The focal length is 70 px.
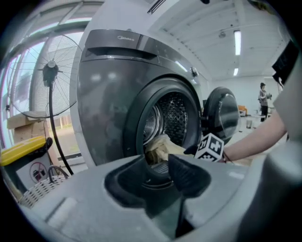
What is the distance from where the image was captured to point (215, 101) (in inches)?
13.90

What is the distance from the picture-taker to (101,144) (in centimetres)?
11.7

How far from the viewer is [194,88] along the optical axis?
31.7 centimetres

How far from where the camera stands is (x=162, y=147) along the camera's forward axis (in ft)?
1.09

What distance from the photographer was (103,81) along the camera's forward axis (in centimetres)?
11.1

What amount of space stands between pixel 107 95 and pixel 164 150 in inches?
12.29

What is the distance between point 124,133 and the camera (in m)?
0.14

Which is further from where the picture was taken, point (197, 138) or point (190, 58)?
point (190, 58)

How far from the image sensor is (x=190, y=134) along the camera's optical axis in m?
0.43

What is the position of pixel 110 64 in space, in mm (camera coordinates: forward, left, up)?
(113, 91, 116)

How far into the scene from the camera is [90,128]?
4.16 inches

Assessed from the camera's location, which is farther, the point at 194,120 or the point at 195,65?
the point at 195,65

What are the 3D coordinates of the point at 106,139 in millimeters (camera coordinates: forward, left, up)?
(123, 93, -39)

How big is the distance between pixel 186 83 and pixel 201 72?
426.7cm

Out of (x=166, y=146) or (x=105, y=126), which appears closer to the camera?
(x=105, y=126)

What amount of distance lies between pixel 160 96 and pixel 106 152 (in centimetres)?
19.9

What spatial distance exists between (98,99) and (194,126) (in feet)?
1.57
